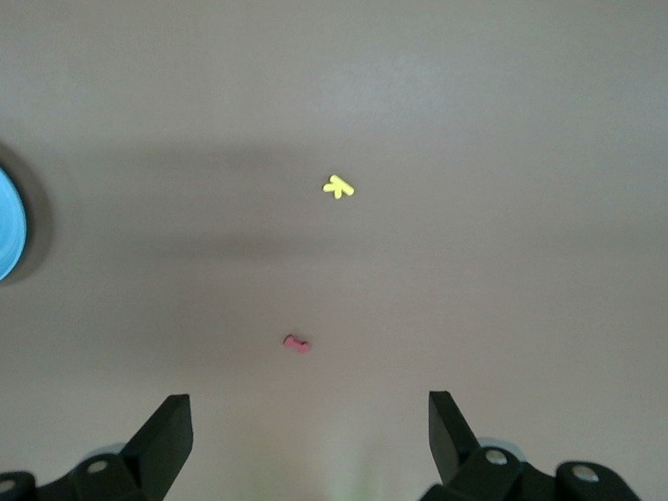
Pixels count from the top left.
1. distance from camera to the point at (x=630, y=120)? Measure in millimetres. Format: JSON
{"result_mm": 495}
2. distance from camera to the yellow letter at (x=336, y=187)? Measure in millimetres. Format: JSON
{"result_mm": 493}
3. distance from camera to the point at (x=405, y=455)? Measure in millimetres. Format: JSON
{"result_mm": 638}
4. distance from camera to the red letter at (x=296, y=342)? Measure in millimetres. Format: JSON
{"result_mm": 559}
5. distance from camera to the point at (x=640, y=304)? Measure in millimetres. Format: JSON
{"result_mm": 577}
